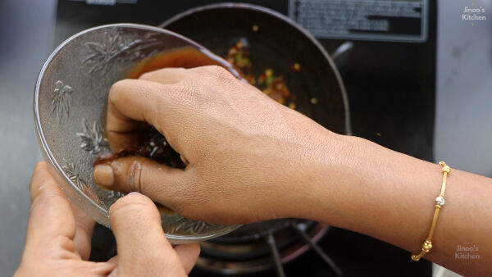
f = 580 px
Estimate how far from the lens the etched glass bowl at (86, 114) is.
34.3 centimetres.
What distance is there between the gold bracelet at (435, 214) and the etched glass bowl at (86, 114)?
20.7 centimetres.
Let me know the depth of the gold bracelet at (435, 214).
31.0 centimetres.
